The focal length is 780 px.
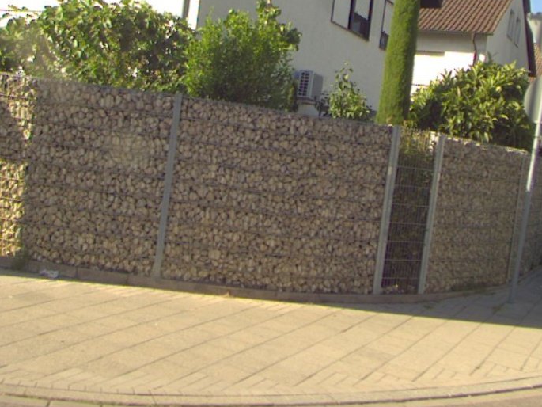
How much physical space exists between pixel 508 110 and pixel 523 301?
2.76 meters

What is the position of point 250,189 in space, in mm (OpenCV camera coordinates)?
(-223, -141, 7913)

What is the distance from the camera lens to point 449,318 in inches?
341

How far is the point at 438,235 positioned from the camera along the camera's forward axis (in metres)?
9.35

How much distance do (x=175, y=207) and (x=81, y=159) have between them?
1.04 meters

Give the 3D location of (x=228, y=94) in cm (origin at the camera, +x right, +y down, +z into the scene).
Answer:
(-45, -107, 796)

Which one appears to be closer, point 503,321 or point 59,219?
point 59,219

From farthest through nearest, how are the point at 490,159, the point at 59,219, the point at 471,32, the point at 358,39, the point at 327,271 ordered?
the point at 471,32
the point at 358,39
the point at 490,159
the point at 327,271
the point at 59,219

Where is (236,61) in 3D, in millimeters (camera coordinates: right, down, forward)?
(-369, -1439, 8117)

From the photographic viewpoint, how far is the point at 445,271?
952cm

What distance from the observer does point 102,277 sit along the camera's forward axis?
303 inches

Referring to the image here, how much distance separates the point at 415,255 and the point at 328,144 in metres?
1.79

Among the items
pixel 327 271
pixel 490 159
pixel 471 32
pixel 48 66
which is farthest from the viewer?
pixel 471 32

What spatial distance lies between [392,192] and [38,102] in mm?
3889

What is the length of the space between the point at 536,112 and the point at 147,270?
515 centimetres

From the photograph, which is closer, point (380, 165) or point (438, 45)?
point (380, 165)

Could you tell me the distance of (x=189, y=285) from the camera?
25.8 feet

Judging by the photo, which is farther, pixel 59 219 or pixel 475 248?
pixel 475 248

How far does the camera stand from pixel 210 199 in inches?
308

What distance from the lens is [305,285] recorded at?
8.28 meters

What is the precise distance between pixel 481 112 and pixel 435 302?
11.0ft

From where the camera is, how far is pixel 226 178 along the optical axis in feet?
25.8

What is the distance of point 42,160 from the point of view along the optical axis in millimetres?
7715
